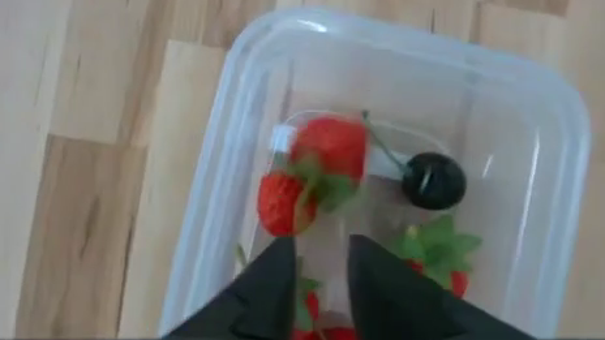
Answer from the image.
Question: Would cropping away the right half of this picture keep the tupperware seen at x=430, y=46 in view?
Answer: no

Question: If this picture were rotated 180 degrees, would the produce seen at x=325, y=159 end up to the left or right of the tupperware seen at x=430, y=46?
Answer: right

